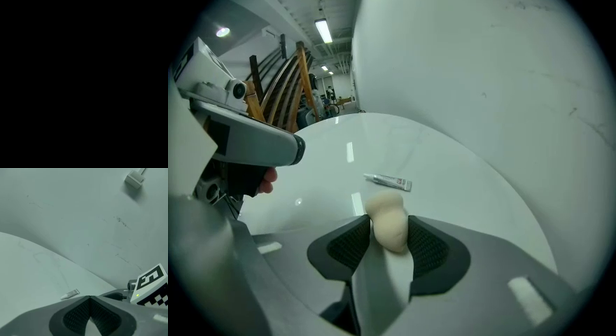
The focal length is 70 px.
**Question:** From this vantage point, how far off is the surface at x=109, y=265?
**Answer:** About 373 mm

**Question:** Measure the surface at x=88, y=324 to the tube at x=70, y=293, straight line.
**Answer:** About 97 mm

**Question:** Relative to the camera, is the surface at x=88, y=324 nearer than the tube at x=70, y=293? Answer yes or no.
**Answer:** Yes

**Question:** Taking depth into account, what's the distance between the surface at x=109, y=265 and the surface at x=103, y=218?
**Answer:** About 242 mm

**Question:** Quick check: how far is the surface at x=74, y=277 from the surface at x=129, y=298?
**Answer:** About 207 mm

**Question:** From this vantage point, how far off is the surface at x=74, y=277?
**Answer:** About 271 mm

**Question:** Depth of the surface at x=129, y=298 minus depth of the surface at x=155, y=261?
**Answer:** About -220 mm

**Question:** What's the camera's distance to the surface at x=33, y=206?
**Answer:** About 350 mm

